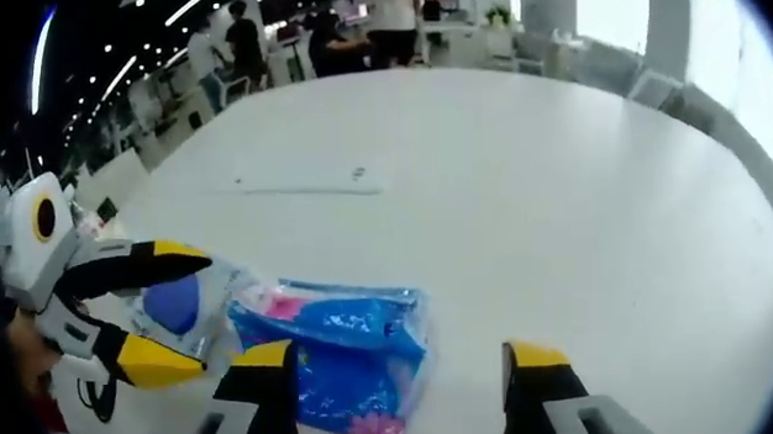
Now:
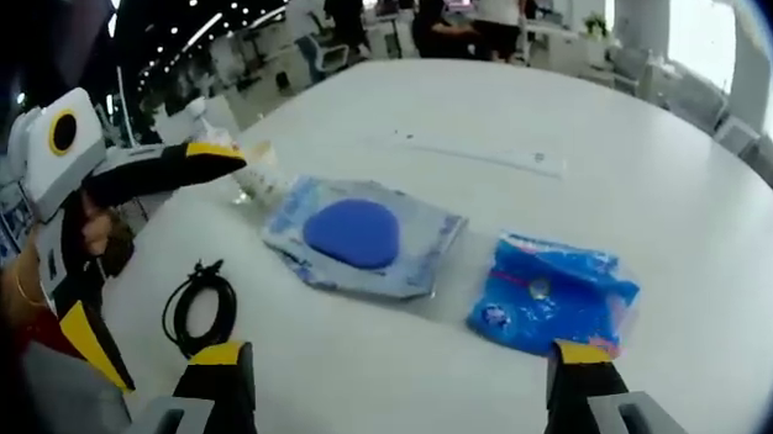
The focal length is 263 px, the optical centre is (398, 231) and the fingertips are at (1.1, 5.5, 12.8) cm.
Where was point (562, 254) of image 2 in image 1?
[339, 302]
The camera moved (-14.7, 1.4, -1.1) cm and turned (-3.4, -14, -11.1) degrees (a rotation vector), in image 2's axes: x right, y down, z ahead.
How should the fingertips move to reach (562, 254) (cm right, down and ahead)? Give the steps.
Match in image 1: (339, 302)
Lens distortion: too large to triangulate
Estimated depth ≈ 20.5 cm
Right of the camera ≈ 15.0 cm
Down from the camera ≈ 2.1 cm
Offset = (right, down, depth) − fingertips = (15.0, 2.1, 20.5) − (1.1, 5.5, 12.8) = (13.9, -3.4, 7.7) cm
Between the fingers? no
